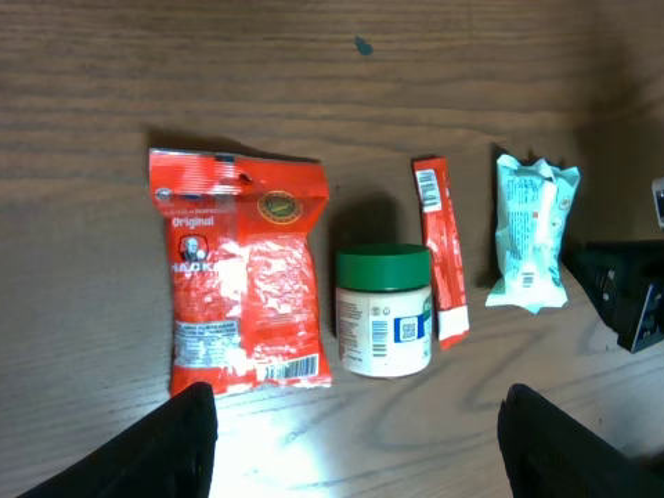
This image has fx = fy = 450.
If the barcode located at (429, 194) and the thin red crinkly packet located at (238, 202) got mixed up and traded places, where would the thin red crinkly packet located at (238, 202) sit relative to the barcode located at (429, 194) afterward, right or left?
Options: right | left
right

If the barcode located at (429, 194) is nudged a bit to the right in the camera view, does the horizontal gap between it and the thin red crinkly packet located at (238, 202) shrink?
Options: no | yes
no

